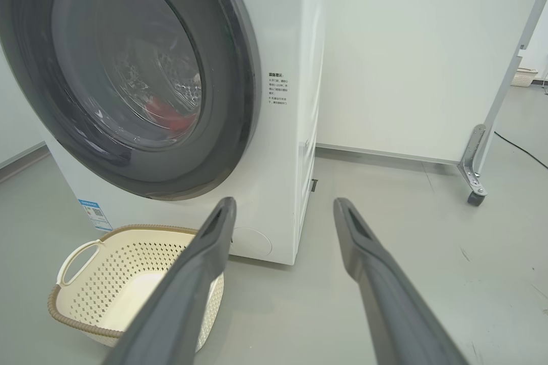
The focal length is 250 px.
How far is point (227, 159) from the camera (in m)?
0.40
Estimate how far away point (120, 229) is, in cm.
53.1
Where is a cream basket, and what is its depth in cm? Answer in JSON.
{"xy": [95, 303], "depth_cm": 48.8}
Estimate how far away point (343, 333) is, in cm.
49.1
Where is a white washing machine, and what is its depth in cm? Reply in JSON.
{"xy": [169, 84], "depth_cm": 47.2}
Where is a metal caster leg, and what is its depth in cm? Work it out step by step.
Pixel: (467, 169)
Endpoints: (471, 135), (472, 204)
Size in pixels = √((472 − 471)² + (204 − 135)²) = 69 px
Real size ≈ 23.5 cm
Depth = focal length × real size / size in pixels = 250 × 23.5 / 69 = 85.1 cm
